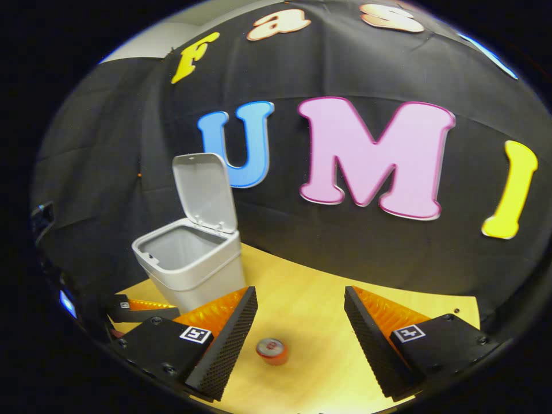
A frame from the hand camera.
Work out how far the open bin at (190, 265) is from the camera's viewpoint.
0.289 metres.
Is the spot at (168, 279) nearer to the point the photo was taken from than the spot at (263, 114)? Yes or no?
Yes.
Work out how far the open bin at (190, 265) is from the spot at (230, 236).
0.132 metres.
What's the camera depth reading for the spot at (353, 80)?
0.311 metres.
